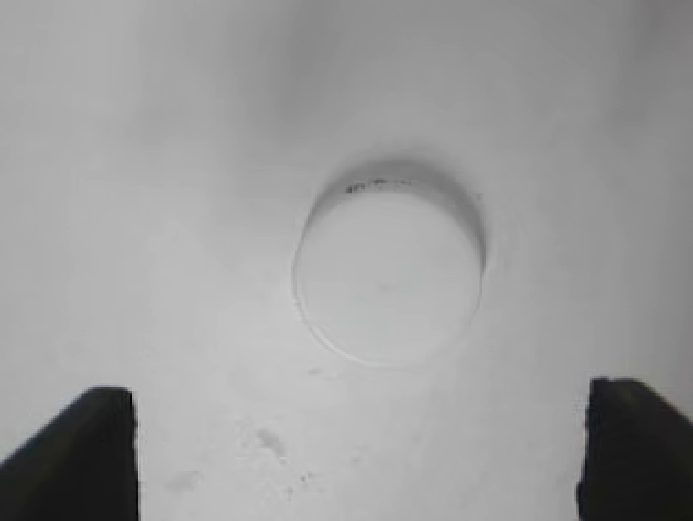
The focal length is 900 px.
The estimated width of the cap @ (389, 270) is 1.6 inches.
